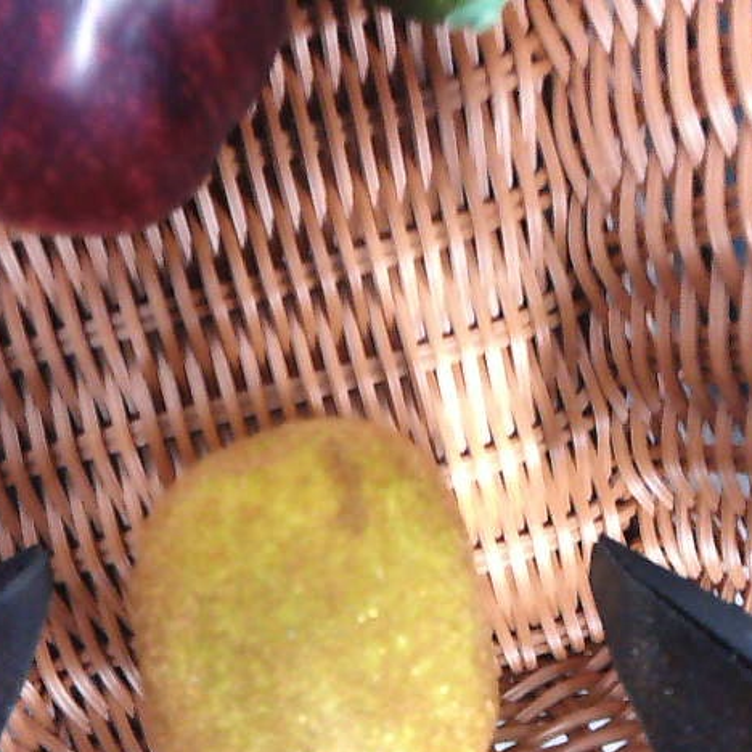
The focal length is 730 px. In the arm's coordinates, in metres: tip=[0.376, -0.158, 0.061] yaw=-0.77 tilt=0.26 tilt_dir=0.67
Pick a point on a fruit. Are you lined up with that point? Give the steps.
Fruit: at (312, 603)
Where the gripper would land: (329, 561)
Error right in the image ≈ -0.003 m
Error up in the image ≈ 0.000 m
Image right, in the arm's axes = (cos(yaw), sin(yaw)) = (cos(-0.77), sin(-0.77)) = (0.718, -0.696)
Image up, in the arm's axes = (-sin(yaw), cos(yaw)) = (0.696, 0.718)
Move = error right × image right + error up × image up = -0.003 × (0.718, -0.696) + 0.000 × (0.696, 0.718) = (-0.002, 0.002) m
Target = tip + move = (0.376, -0.158) + (-0.002, 0.002) = (0.374, -0.156) m
Length of the move = √((-0.002)² + 0.002²) = 0.003 m
Lined up (within 0.02 m)? 0.003 < 0.02, so yes
